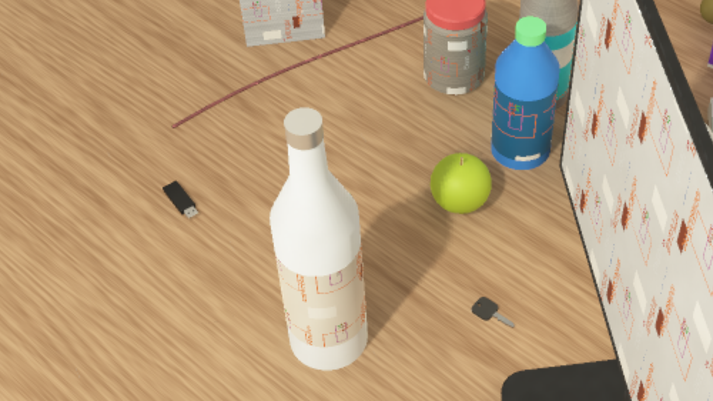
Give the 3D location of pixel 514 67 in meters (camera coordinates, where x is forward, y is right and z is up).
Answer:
(1.171, 0.158, 0.133)

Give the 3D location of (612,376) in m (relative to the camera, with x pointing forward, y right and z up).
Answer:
(1.084, 0.238, -0.163)

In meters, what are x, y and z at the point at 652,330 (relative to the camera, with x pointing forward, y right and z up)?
(0.836, 0.213, -0.093)

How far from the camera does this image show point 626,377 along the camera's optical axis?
92.7cm

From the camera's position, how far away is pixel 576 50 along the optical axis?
0.971m

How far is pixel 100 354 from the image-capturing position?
1139 mm

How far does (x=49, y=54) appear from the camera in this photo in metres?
1.422

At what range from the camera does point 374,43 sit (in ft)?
4.620

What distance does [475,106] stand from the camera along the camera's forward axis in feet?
4.370

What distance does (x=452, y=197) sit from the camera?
3.915 feet

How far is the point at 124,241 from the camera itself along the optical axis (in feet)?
4.031

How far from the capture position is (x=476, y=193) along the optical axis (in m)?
1.193
